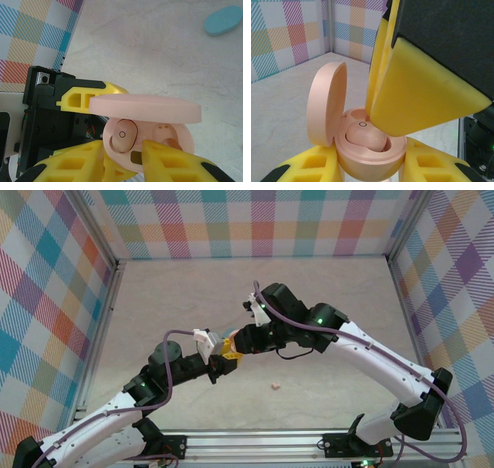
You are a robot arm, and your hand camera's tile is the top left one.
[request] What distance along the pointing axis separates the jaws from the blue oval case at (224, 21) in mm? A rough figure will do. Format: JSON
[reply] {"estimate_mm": 233}
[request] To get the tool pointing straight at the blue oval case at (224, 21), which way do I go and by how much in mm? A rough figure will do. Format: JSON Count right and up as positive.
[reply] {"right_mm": 189, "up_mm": 69}
